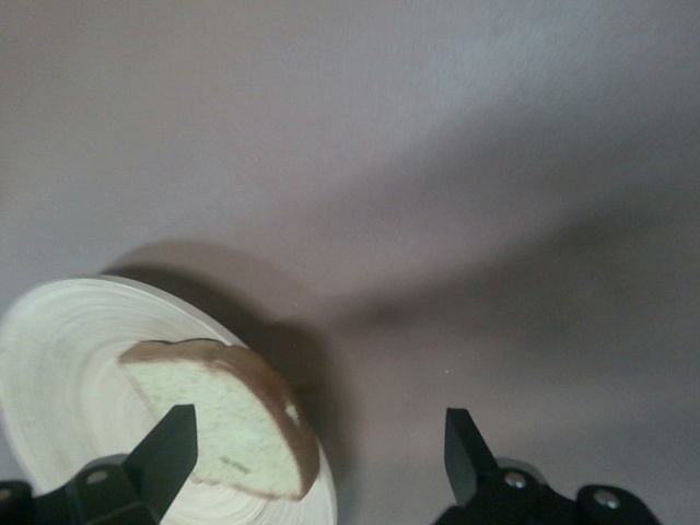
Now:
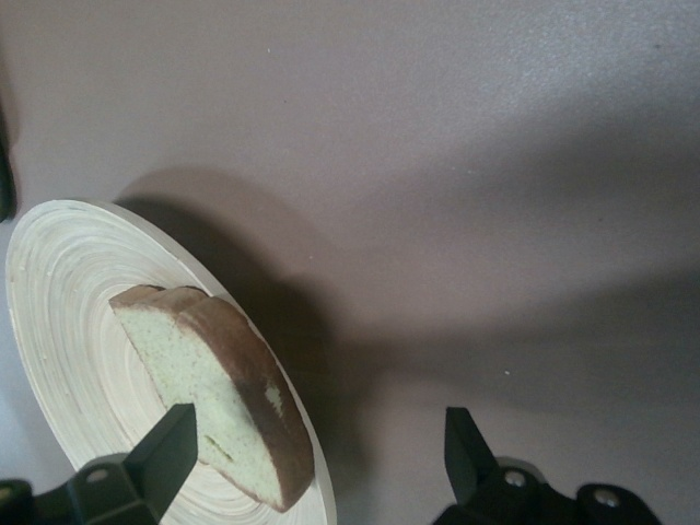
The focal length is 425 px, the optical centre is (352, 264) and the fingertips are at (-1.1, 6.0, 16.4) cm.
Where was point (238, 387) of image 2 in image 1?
[267, 409]
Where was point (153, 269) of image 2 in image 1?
[160, 327]
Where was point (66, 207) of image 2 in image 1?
[78, 284]
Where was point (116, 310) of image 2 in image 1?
[126, 365]
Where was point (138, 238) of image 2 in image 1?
[153, 304]
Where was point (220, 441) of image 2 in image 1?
[238, 457]
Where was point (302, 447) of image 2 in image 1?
[312, 447]
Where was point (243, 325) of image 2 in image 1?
[262, 363]
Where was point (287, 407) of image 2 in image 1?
[301, 418]
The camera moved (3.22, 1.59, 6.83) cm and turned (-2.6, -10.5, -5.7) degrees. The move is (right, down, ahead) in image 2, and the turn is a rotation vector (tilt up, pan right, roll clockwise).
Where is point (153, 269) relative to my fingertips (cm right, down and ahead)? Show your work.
Same point in image 1: (160, 327)
Lens distortion: small
With the camera's turn undone = (160, 327) rotated by (2.6, 10.5, 5.7) degrees = (244, 290)
Parallax in x = 244 − 153 = 91 px
Pixels from centre = 244 − 352 = -108 px
Depth = (focal length × move right − pixels from centre × move ahead) ÷ parallax = (425 × 3.22 − (-108) × 6.83) ÷ 91 = (1368.5 − (-737.64)) ÷ 91 = 2106.14 ÷ 91 = 23.1 cm
Right of the camera = (x − centre x) × depth ÷ focal length = (153 − 352) × 23.1 ÷ 425 = -10.8 cm
Down from the camera = (y − centre y) × depth ÷ focal length = (269 − 264) × 23.1 ÷ 425 = 0.3 cm
Offset = (right, down, depth) − fingertips = (-10.8, 0.3, 23.1) − (-1.1, 6.0, 16.4) = (-9.7, -5.7, 6.7) cm
Is that point where the fingertips would close? no
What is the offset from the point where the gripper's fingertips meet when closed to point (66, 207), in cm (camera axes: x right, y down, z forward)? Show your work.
Same point in image 1: (78, 284)
Lens distortion: small
With the camera's turn undone = (78, 284) rotated by (2.6, 10.5, 5.7) degrees = (178, 243)
Parallax in x = 178 − 66 = 112 px
Pixels from centre = 178 − 352 = -174 px
Depth = (focal length × move right − pixels from centre × move ahead) ÷ parallax = (425 × 3.22 − (-174) × 6.83) ÷ 112 = (1368.5 − (-1188.42)) ÷ 112 = 2556.92 ÷ 112 = 22.8 cm
Right of the camera ≈ -15.6 cm
Down from the camera ≈ -3.1 cm
Offset = (right, down, depth) − fingertips = (-15.6, -3.1, 22.8) − (-1.1, 6.0, 16.4) = (-14.5, -9.1, 6.4) cm
Is that point where the fingertips would close? no
